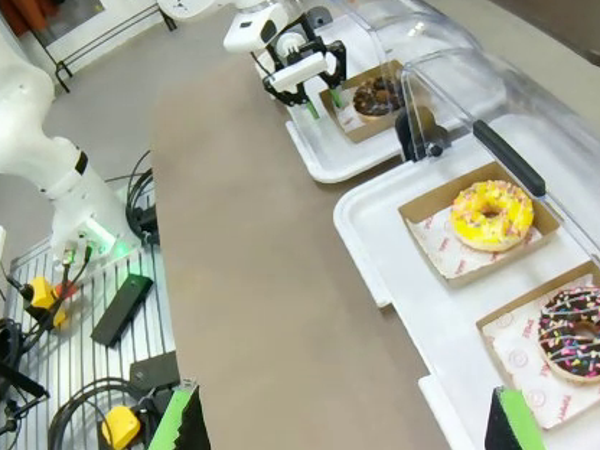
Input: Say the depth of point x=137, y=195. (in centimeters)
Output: 110.4cm.
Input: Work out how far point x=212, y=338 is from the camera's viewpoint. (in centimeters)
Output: 62.9cm.
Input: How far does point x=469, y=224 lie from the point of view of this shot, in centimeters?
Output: 55.5cm.
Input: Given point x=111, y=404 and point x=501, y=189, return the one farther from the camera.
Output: Point x=111, y=404.
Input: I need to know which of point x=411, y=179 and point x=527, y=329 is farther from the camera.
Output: Point x=411, y=179.
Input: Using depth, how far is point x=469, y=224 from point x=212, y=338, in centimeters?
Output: 33.5cm.
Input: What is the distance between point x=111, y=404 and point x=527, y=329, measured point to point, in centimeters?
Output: 65.5cm.
